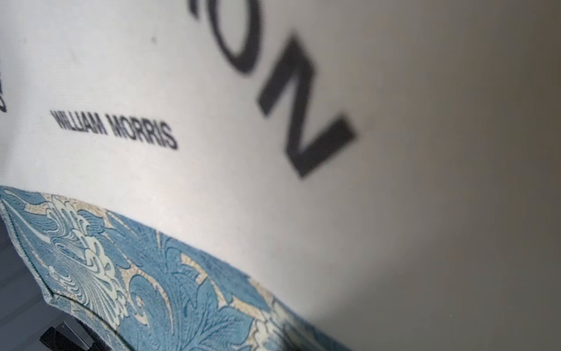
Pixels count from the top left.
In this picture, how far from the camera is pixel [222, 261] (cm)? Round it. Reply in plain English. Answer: Looking through the camera, pixel [222, 261] is about 9cm away.
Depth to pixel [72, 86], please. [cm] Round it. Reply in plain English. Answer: Pixel [72, 86] appears at a camera distance of 8cm.
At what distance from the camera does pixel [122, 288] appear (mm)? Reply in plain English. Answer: In this image, the depth of pixel [122, 288] is roughly 146mm.
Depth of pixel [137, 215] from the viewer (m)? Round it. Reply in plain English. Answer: Seen from the camera, pixel [137, 215] lies at a depth of 0.10m.
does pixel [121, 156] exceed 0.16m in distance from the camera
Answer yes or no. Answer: no
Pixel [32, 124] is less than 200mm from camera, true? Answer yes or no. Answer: yes
